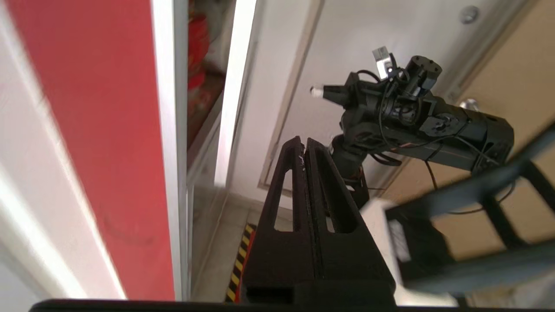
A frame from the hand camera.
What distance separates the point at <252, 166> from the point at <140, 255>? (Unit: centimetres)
roughly 76.0 centimetres
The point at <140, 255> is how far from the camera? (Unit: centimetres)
roughly 62.3 centimetres
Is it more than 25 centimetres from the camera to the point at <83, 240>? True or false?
true
